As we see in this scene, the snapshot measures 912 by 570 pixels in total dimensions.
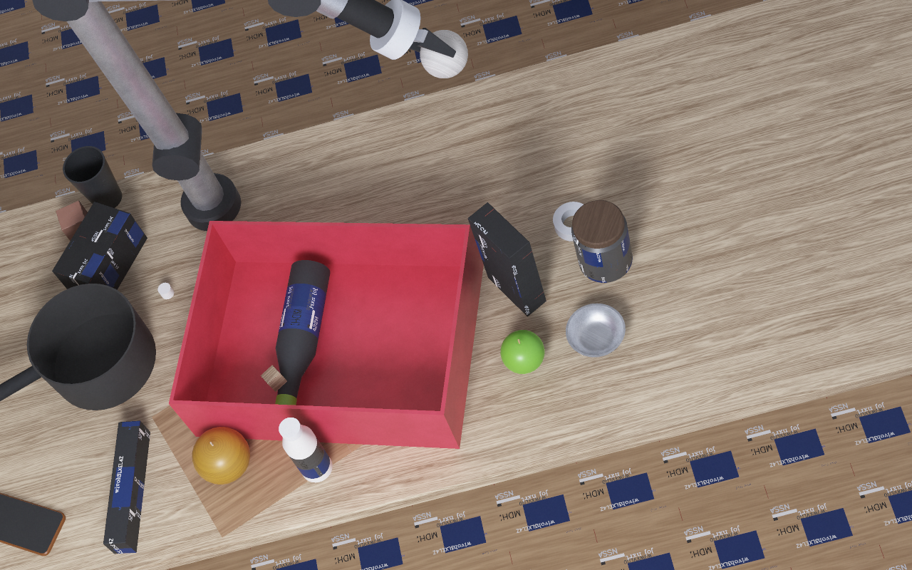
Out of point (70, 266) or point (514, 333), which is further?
point (70, 266)

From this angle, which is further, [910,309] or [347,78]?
[347,78]

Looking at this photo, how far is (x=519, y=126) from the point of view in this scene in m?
2.502

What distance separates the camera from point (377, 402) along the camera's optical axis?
7.581 feet

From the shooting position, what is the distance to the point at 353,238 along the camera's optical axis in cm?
235.7

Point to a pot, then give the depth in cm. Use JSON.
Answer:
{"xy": [87, 348], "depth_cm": 244.6}

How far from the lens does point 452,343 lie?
7.224 ft

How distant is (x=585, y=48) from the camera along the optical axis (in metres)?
3.629

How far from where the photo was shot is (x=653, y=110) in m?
2.470

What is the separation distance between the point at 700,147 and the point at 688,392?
0.411 m

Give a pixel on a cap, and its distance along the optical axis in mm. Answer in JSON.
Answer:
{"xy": [165, 291], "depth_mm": 2455}

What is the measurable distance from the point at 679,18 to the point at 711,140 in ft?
4.146

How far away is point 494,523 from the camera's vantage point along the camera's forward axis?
10.238 ft

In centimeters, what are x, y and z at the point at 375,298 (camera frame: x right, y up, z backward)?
(-12.1, -2.1, -239.5)

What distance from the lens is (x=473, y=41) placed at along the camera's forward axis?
369.7 centimetres

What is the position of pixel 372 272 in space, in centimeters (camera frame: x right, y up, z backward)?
(-12.8, 1.9, -241.8)

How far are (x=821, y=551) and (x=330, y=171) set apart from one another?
1207mm

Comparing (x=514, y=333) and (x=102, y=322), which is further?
(x=102, y=322)

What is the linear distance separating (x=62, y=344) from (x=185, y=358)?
11.17 inches
